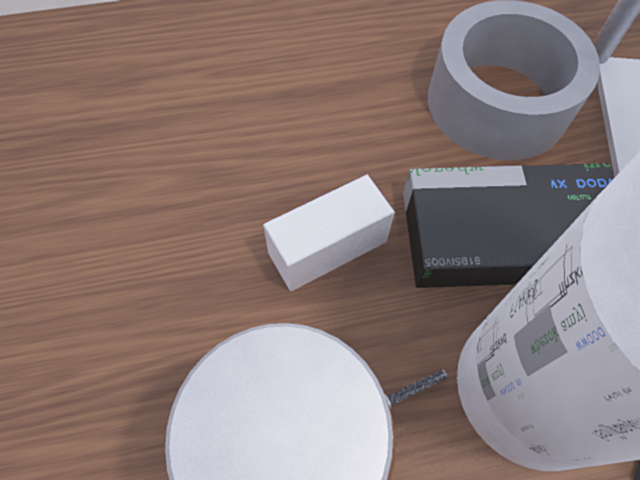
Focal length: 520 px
Depth estimate for the bolt at [416, 387], please. (Unit: metres) Roughly is fine. 0.29
Distance of pixel [537, 276] from the lens in metres? Roughly is fine. 0.20
By what amount is the box at [492, 218] deeper than pixel [557, 245] in metres? Roughly is fine. 0.12
